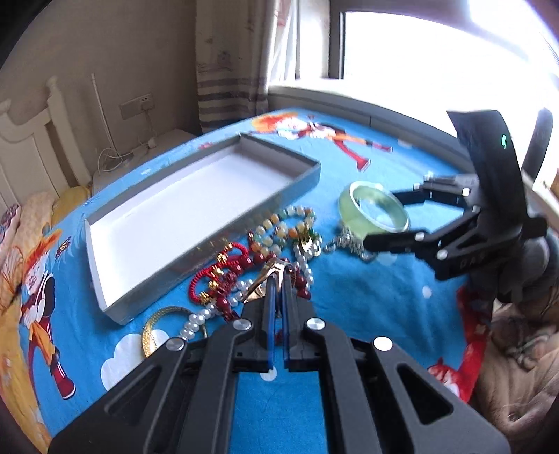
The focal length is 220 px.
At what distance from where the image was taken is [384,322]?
0.503 feet

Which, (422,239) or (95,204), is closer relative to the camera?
(422,239)

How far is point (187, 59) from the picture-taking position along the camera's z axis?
76.7 centimetres

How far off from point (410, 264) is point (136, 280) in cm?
28.0

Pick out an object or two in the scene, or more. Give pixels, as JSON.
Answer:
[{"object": "gold ring", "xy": [256, 287]}, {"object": "gold bangle", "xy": [157, 321]}]

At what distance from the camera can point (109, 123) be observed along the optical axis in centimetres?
68.4

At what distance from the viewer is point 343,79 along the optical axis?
819mm

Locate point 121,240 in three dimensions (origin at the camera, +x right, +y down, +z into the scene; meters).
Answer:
(-0.197, 0.013, 0.218)

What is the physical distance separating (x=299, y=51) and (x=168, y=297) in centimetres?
93.9

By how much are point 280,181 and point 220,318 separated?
19.2 cm

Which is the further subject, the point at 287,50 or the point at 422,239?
the point at 287,50

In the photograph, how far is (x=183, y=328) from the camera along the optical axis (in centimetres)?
14.9

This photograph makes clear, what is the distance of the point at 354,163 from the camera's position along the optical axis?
1.075 feet

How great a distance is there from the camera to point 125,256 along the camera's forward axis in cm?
20.1

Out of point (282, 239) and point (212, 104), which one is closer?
point (282, 239)

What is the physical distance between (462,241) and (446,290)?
0.097 m

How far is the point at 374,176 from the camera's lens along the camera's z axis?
0.304 metres

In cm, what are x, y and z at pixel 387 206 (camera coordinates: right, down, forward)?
(11.9, -2.6, 21.2)
